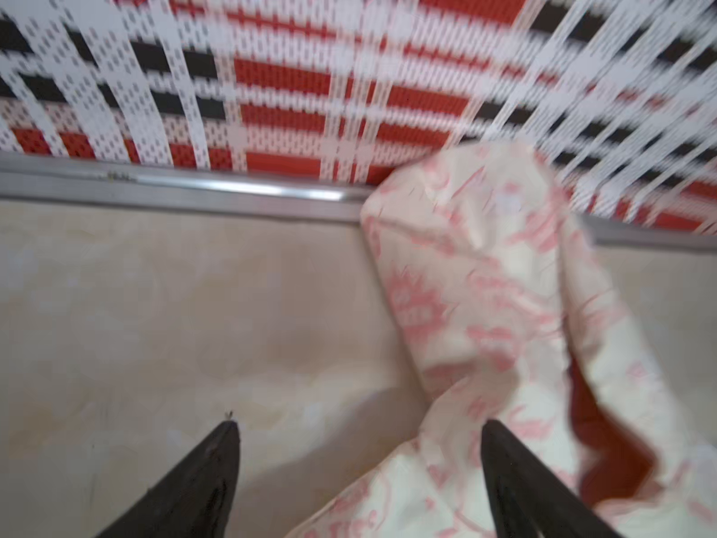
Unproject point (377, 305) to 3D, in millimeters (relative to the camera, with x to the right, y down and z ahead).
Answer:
(15, 26, 235)

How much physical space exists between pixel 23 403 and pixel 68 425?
0.026 meters

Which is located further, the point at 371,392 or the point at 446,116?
the point at 446,116

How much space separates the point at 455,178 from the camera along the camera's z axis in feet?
0.891

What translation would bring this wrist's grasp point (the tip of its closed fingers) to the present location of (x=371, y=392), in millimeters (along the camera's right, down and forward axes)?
(9, 27, 107)

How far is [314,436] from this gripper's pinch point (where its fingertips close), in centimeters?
10.2

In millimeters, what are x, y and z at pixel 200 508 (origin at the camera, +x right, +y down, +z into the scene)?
(-39, 55, 75)

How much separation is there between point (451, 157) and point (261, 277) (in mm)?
198

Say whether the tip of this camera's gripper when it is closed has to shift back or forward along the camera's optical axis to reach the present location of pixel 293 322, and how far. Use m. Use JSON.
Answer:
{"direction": "forward", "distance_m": 0.117}

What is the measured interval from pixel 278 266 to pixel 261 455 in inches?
4.60

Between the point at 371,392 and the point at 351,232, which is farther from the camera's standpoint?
the point at 351,232

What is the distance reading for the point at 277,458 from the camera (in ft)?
0.573

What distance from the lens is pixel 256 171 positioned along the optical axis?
285 millimetres

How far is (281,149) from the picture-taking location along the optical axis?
0.896 ft

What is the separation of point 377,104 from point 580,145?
21.0 cm

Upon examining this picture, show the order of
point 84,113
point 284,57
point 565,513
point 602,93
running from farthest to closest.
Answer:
point 602,93 > point 84,113 > point 284,57 > point 565,513

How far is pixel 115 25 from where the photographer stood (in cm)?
18.1

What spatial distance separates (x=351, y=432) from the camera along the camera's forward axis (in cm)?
18.9

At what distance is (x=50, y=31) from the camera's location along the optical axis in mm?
181

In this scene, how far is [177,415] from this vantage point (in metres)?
0.174

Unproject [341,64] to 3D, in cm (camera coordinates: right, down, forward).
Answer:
(-1.2, -13.7, 21.5)

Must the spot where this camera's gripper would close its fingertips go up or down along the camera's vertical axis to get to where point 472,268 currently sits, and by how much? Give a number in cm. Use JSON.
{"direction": "up", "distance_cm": 5.0}

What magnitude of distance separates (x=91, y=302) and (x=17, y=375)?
4.7 cm

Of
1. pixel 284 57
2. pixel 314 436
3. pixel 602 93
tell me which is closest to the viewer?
pixel 314 436

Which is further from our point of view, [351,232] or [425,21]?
[351,232]

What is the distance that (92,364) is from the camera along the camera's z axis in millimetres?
176

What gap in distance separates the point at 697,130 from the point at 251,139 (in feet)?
1.361
